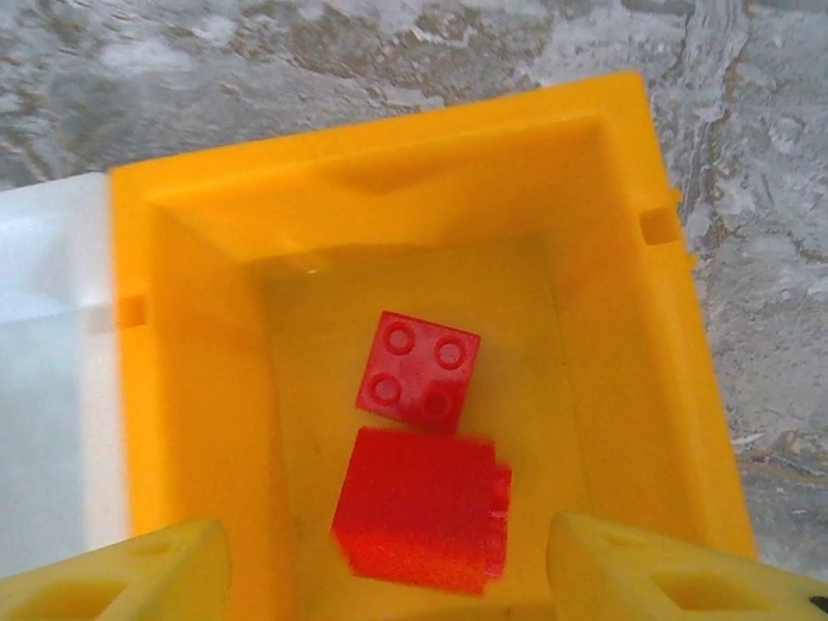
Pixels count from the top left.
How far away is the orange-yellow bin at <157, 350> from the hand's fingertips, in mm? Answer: 64 millimetres.
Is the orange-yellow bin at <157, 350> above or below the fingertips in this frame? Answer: Above.
